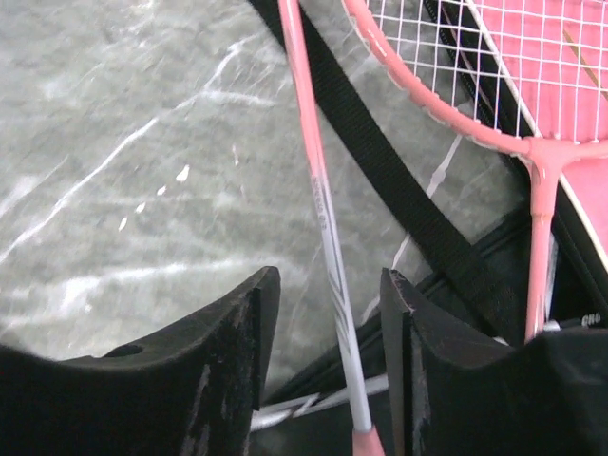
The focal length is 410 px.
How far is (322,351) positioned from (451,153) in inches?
4.42

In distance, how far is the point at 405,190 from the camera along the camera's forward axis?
7.47 inches

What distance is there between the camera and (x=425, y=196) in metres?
0.19

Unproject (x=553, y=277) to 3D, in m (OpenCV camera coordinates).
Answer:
(0.120, 0.024, 0.186)

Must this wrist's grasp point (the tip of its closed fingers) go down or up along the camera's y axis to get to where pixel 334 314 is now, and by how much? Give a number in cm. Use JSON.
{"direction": "down", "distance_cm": 2.0}

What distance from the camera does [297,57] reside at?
170 millimetres

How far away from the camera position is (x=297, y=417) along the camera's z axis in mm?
171

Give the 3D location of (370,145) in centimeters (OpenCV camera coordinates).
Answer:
(3.1, -3.8, 18.7)

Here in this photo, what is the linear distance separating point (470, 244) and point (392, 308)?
88 mm

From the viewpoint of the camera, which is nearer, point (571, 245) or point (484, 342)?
point (484, 342)

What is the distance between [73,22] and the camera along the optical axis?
165 millimetres

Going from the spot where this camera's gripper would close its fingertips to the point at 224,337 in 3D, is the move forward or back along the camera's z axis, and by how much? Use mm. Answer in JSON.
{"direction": "back", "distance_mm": 56}

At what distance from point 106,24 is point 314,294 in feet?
0.45

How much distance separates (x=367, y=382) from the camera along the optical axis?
6.89 inches

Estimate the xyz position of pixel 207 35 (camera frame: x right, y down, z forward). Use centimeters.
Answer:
(-3.9, -8.0, 17.4)

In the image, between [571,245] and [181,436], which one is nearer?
[181,436]

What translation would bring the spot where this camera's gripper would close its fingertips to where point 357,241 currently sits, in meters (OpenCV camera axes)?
(0.015, -0.012, 0.039)

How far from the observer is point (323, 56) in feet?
0.59

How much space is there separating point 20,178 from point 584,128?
0.754ft

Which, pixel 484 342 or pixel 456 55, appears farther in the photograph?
pixel 456 55

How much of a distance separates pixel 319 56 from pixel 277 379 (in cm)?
14.3

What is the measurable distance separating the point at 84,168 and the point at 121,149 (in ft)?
0.05

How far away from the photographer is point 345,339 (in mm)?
173

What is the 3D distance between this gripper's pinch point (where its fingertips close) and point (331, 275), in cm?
2.9

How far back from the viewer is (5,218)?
164mm
